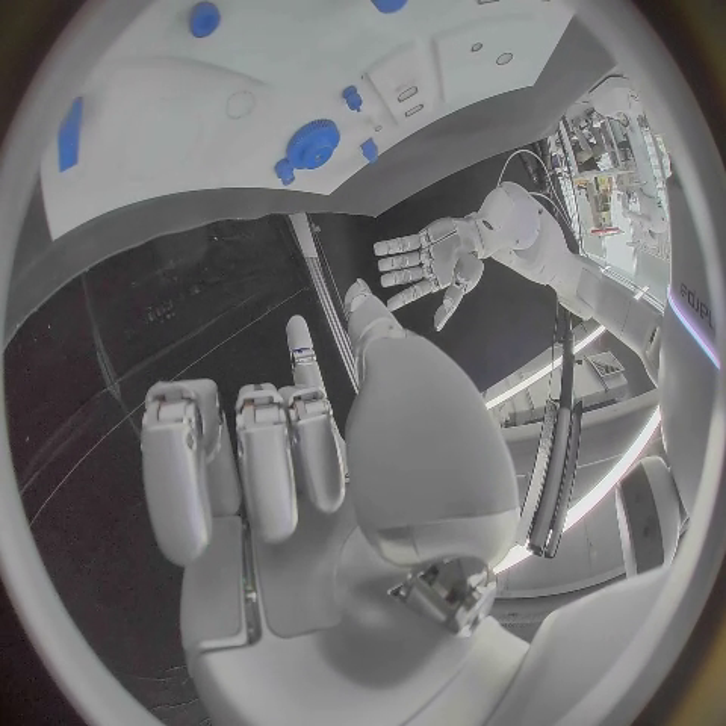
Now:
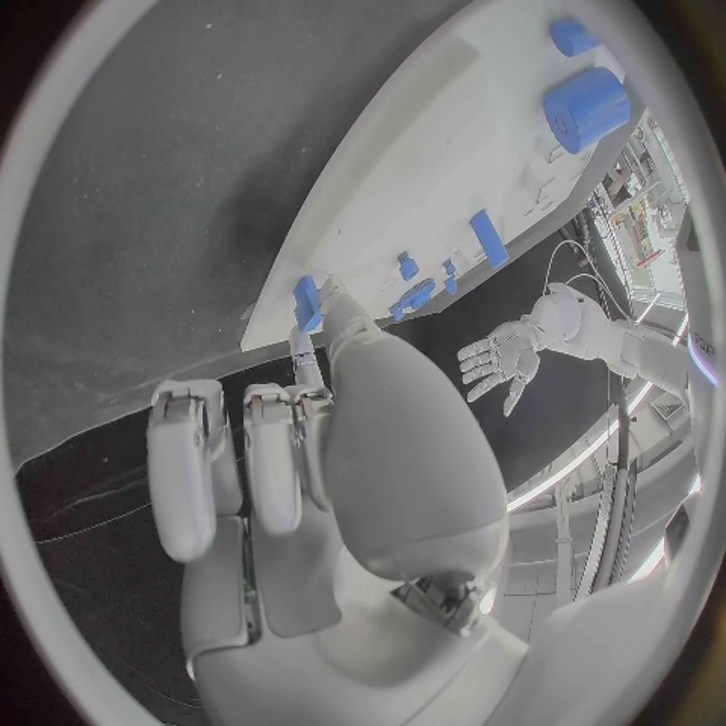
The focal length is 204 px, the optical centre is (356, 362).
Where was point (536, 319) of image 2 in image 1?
[483, 213]
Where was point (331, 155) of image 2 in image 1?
out of view
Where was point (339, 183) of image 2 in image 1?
out of view
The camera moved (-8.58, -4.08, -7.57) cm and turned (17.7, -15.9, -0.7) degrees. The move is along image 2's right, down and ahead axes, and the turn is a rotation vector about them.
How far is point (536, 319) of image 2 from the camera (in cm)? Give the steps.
In image 1: (483, 213)
Lens distortion: too large to triangulate
Depth by eye ≈ 31.3 cm
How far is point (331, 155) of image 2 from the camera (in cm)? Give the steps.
In image 1: out of view, so can't triangulate
Depth by eye ≈ 7.4 cm
